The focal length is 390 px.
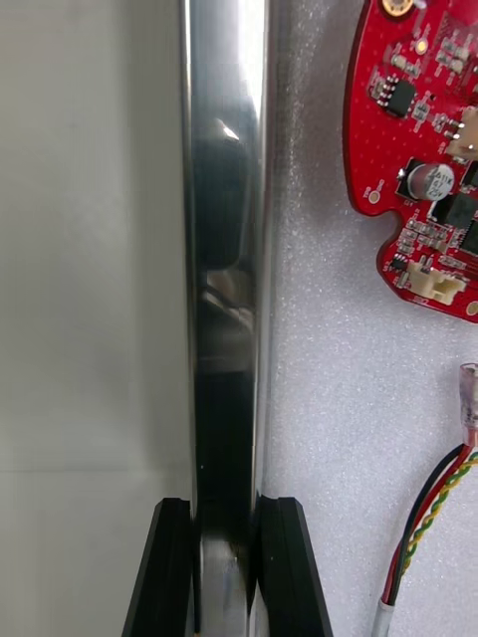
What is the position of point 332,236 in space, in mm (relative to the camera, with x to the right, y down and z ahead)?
(24, -20, 94)

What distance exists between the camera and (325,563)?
0.430 feet

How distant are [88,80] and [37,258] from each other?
39 millimetres

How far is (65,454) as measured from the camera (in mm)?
108

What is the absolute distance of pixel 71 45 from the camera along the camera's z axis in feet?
0.25

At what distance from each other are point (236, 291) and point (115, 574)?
111mm

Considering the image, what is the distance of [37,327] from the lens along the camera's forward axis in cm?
9.5

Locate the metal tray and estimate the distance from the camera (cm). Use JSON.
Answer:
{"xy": [223, 199], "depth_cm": 6.4}

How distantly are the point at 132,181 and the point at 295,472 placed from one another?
89 millimetres

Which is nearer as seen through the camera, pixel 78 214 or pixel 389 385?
pixel 78 214

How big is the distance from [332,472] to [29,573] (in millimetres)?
99

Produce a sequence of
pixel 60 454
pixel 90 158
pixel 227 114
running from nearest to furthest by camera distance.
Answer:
pixel 227 114 < pixel 90 158 < pixel 60 454

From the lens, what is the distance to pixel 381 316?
10.2 centimetres

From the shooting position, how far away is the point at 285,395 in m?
0.11

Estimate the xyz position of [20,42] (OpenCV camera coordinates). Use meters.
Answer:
(-0.040, -0.053, 0.075)

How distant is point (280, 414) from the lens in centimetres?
10.9

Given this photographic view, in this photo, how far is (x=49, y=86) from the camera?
78mm

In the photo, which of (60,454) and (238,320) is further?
(60,454)
